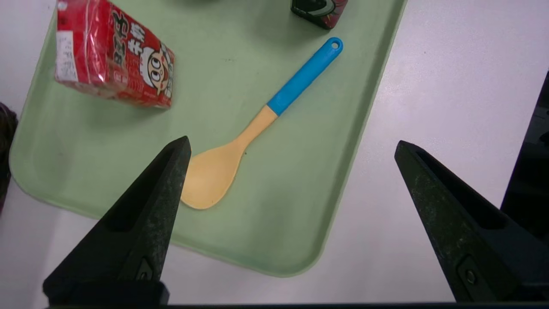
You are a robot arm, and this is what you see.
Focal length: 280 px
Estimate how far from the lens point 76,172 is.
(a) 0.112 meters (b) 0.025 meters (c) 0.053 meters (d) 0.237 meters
(d) 0.237 meters
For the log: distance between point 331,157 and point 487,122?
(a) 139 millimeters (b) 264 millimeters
(a) 139 millimeters
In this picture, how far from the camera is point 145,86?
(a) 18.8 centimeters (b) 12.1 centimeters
(a) 18.8 centimeters
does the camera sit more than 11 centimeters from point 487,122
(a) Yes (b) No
(a) Yes
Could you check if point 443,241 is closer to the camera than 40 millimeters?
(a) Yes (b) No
(b) No
